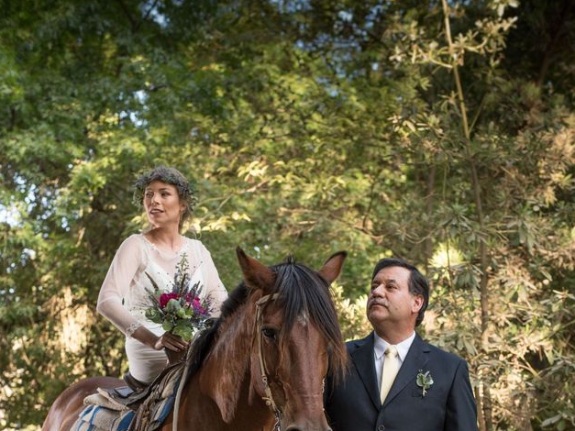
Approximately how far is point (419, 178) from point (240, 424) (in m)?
9.69

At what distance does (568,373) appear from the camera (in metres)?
6.85

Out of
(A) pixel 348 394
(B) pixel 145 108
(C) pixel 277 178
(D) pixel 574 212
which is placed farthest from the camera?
(B) pixel 145 108

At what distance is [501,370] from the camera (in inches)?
293

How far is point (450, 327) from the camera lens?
7.28 metres

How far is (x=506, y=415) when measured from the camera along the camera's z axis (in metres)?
7.49

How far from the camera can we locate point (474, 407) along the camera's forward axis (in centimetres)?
358

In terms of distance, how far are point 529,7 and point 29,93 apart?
24.5 feet

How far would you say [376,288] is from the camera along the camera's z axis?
12.1ft

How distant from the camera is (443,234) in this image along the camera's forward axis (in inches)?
326

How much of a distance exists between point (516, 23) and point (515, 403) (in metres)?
5.74

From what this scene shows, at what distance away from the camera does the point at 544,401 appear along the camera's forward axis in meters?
7.34

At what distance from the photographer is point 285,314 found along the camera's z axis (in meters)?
3.04

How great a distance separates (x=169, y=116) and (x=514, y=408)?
7.33 metres

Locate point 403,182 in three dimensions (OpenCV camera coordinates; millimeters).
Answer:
(1597, -459, 11456)

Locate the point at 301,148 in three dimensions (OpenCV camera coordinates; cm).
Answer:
(18, -90, 1115)

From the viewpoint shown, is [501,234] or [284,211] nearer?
[501,234]

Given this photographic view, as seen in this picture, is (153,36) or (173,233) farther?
(153,36)

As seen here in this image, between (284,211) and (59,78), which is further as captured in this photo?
(59,78)

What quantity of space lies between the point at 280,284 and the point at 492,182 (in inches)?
230

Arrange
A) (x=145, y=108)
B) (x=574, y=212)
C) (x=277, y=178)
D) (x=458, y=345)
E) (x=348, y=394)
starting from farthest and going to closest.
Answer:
(x=145, y=108) > (x=277, y=178) > (x=574, y=212) > (x=458, y=345) > (x=348, y=394)

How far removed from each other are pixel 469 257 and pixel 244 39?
6.03 m

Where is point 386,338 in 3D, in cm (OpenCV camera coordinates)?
(44, 54, 368)
